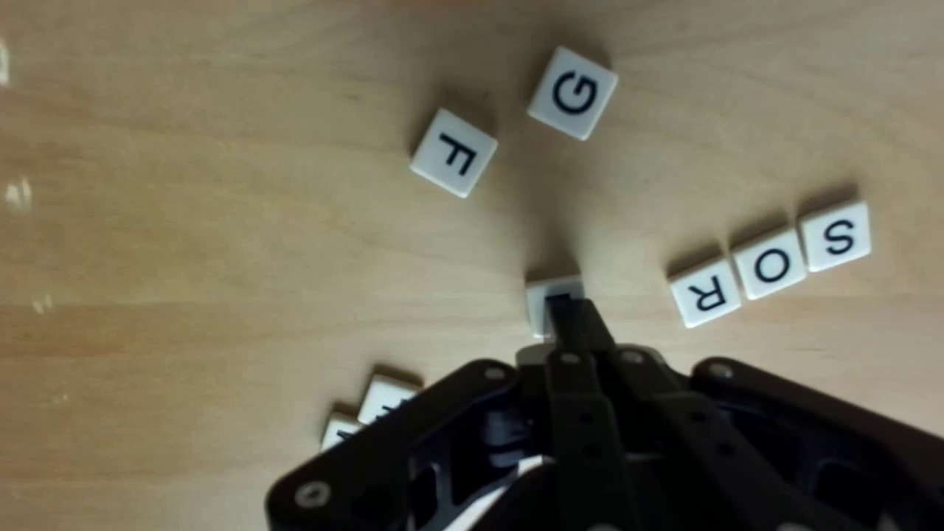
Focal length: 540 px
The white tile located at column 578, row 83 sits 14 centimeters from the camera.
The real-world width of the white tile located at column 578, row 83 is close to 2 centimeters.
